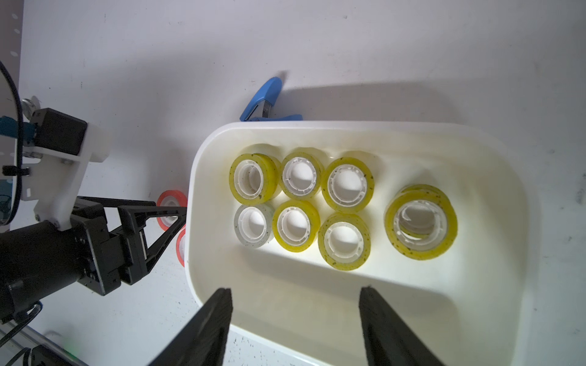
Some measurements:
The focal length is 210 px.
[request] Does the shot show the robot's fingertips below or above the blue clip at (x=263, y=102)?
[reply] below
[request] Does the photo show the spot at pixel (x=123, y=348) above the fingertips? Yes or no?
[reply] no
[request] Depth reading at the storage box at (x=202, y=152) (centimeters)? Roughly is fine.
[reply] 19
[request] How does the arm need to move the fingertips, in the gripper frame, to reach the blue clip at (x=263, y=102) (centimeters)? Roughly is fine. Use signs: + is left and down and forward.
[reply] +3, -6, +17
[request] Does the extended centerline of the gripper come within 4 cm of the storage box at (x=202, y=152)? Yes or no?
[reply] no
